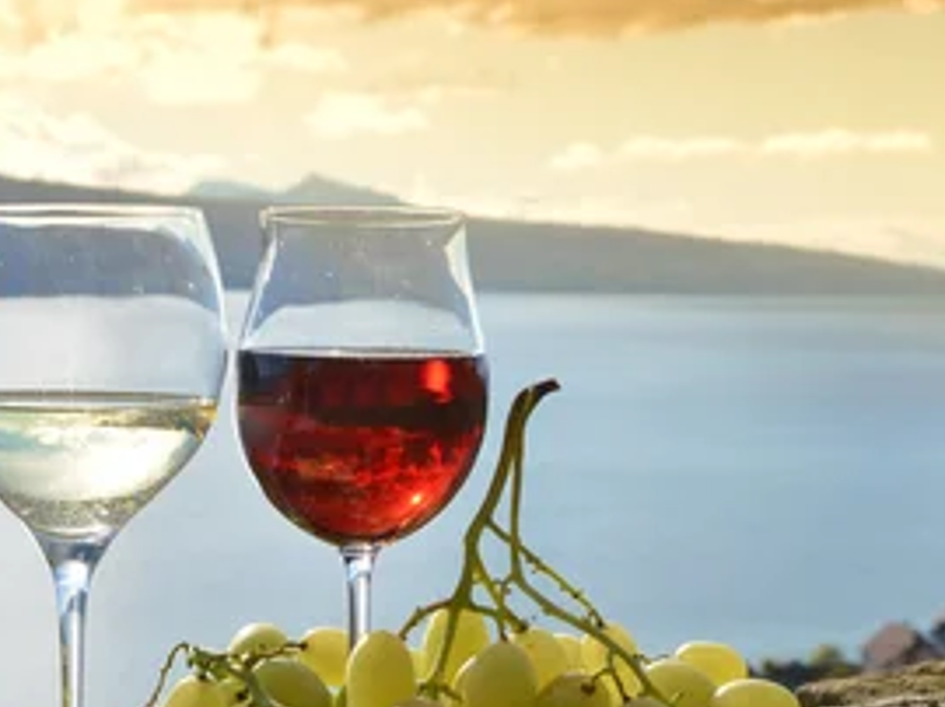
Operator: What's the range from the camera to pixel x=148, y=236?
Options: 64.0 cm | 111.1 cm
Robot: 111.1 cm
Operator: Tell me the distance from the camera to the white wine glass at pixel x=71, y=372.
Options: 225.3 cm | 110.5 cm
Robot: 110.5 cm
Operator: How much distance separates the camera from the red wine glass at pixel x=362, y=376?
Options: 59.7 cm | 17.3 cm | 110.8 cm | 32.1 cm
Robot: 110.8 cm
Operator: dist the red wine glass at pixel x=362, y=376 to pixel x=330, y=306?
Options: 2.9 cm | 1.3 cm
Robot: 2.9 cm
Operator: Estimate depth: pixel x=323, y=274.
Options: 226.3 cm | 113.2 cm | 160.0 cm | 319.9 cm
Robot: 113.2 cm
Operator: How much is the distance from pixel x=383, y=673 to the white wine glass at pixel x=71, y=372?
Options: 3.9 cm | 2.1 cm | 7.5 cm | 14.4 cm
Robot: 14.4 cm
